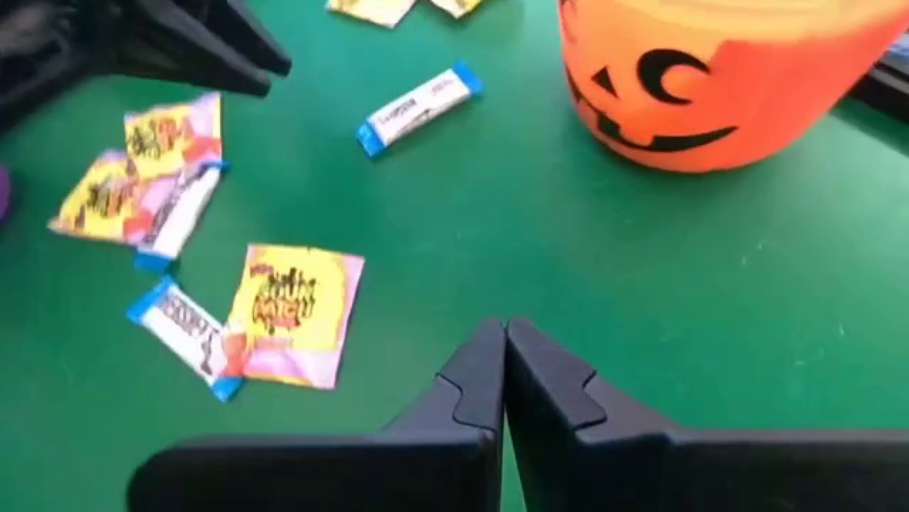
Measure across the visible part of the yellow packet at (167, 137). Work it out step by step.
Real size ≈ 7.6 cm
Edges: (127, 147), (220, 125)
Apparent size = √((220 − 127)² + (147 − 125)²) = 96 px
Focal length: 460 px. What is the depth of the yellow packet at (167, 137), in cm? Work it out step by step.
Depth = focal length × real size ÷ apparent size = 460 × 7.6 ÷ 96 = 36.4 cm
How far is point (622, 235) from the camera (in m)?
0.273
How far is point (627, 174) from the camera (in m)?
0.290
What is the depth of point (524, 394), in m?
0.081
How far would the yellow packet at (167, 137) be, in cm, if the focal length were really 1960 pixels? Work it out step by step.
Depth = focal length × real size ÷ apparent size = 1960 × 7.6 ÷ 96 = 155.2 cm
